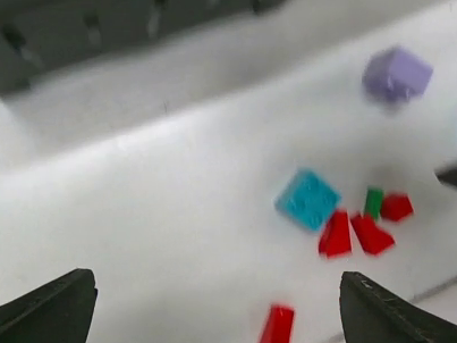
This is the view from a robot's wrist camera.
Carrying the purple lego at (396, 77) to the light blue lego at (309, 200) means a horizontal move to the left in the frame.
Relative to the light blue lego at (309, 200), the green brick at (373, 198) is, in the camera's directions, 5.2 centimetres to the right, 0.3 centimetres up and 2.5 centimetres forward.
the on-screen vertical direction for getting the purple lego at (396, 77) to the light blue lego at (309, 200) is down
